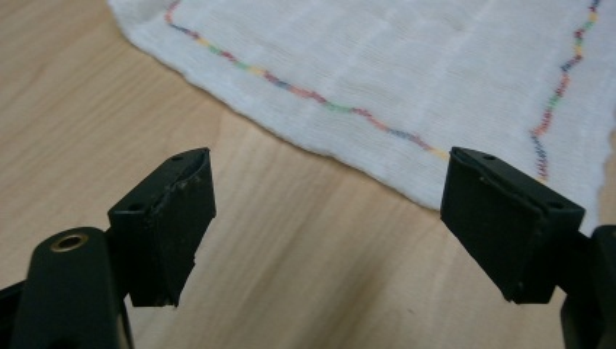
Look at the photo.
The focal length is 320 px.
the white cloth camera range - 17.8 cm
